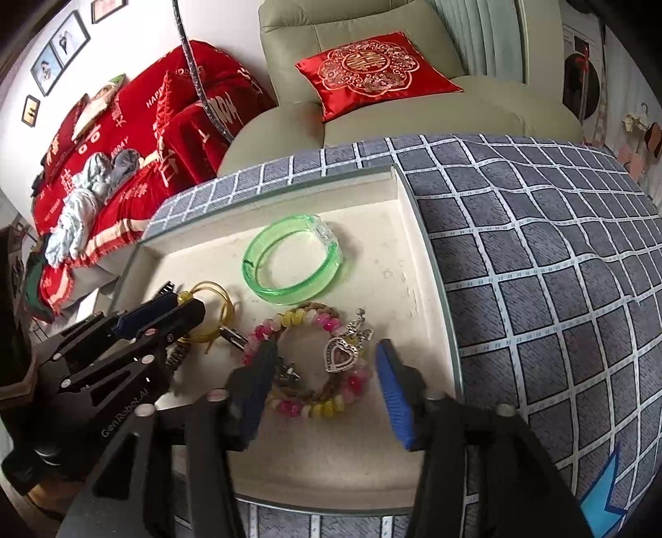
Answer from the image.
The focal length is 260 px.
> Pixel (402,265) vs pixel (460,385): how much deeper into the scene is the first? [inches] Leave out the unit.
2.9
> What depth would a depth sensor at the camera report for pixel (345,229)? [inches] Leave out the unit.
7.7
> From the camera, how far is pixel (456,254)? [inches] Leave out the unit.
6.2
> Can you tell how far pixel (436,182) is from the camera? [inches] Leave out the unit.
7.9
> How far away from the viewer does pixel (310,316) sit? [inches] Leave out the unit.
5.7
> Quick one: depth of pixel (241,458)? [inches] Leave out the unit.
4.8
